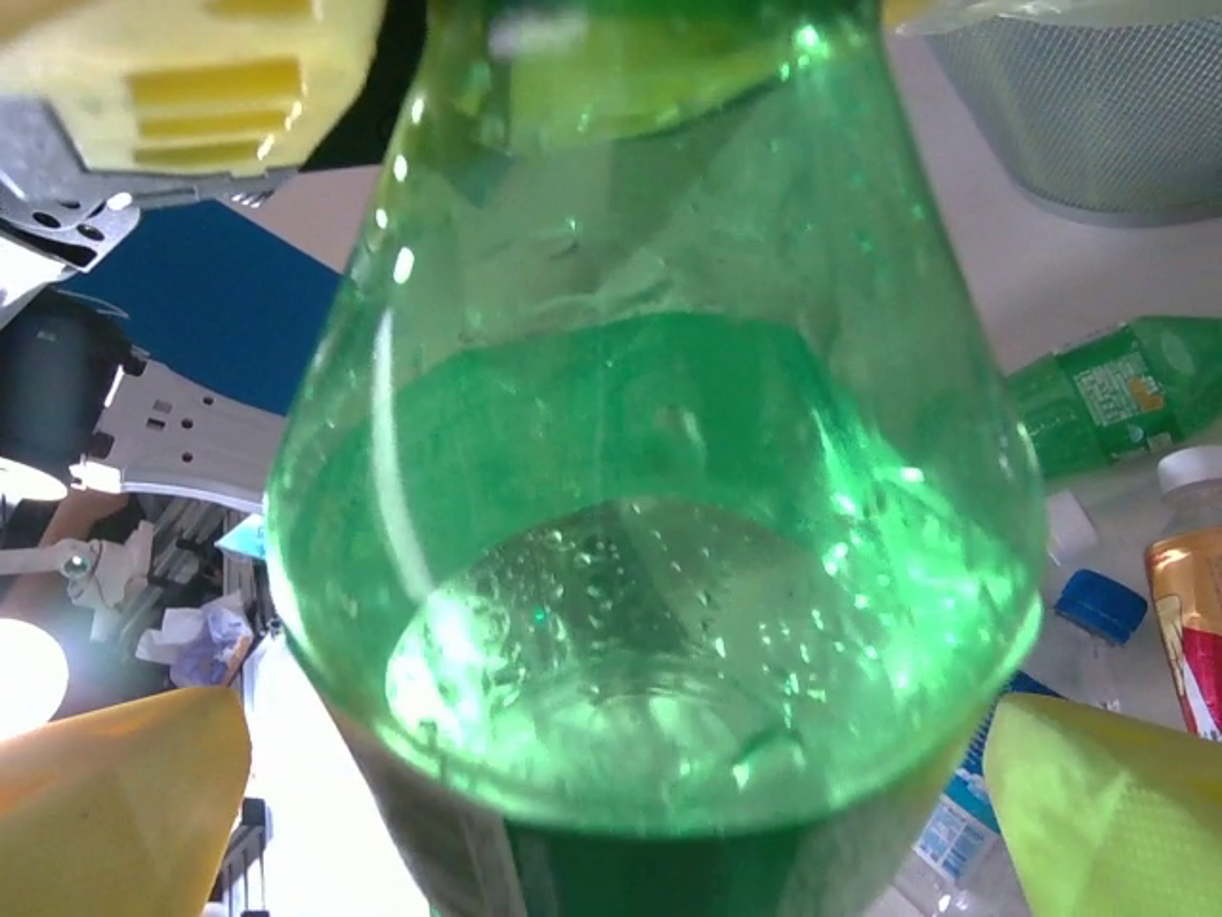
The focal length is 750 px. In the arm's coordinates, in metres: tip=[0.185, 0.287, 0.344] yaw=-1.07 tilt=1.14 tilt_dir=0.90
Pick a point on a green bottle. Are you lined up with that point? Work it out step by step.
Green bottle: pixel (1121, 396)
Spot straight below the gripper: (1118, 845)
Offset right in the image ≈ 0.061 m
Offset up in the image ≈ 0.172 m
Image right, in the arm's axes = (cos(yaw), sin(yaw)) = (cos(-1.07), sin(-1.07)) = (0.480, -0.877)
Image up, in the arm's axes = (-sin(yaw), cos(yaw)) = (0.877, 0.480)
Move = offset right × image right + offset up × image up = 0.061 × (0.480, -0.877) + 0.172 × (0.877, 0.480) = (0.180, 0.029) m
New position = tip + move = (0.185, 0.287) + (0.180, 0.029) = (0.365, 0.316) m
Length of the move = √(0.180² + 0.029²) = 0.182 m
Lined up (within 0.02 m)? 0.182 ≥ 0.02, so no
